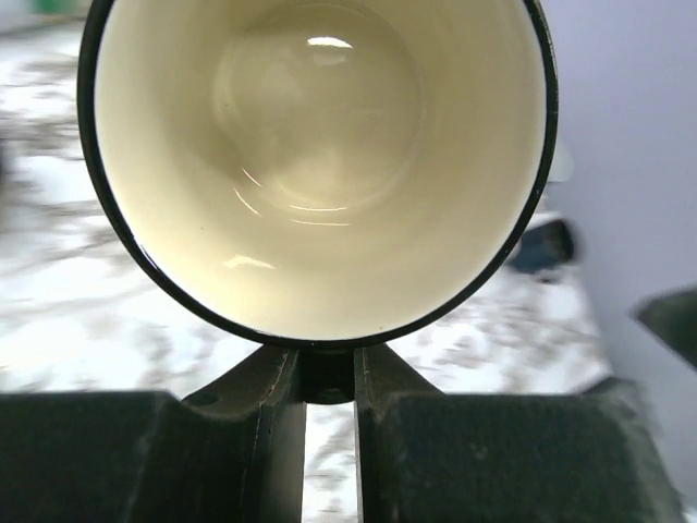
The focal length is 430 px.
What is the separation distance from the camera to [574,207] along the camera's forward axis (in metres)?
0.71

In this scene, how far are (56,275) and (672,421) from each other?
0.82 metres

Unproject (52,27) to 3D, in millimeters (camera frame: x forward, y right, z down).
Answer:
(363, -257, -206)

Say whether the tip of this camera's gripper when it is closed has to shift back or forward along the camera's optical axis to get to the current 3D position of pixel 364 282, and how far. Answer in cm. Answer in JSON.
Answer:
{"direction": "back", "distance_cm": 3.7}

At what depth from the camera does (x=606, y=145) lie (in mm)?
653

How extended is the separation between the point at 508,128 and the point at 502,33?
19 mm

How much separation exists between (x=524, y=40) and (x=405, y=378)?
70mm

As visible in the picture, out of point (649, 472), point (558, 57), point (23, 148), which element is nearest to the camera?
point (649, 472)

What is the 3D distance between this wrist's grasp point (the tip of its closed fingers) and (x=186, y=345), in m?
0.25

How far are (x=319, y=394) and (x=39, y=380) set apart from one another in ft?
0.95

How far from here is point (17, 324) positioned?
0.993 feet

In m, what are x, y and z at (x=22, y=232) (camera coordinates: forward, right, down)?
(0.317, -0.248, -0.026)

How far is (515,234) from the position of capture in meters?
0.09

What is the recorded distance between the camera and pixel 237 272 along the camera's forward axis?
4.10 inches

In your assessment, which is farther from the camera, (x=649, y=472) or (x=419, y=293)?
(x=419, y=293)

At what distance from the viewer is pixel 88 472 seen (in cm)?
3.1

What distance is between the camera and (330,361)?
0.365 ft

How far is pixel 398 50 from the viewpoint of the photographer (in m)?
0.13

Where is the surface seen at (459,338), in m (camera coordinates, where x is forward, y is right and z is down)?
(0.517, 0.130, 0.087)

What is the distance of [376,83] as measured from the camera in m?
0.14

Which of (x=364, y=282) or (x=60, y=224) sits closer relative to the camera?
(x=364, y=282)

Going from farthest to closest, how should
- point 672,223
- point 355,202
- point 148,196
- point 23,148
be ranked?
1. point 672,223
2. point 23,148
3. point 355,202
4. point 148,196

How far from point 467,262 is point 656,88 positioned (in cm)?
67.6

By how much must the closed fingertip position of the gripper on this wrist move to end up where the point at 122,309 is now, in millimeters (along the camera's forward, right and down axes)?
(190, -177, 16)

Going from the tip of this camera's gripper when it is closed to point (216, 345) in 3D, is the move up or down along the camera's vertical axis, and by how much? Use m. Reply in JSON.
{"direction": "down", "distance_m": 0.050}

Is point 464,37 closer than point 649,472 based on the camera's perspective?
No

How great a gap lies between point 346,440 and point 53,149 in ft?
1.18
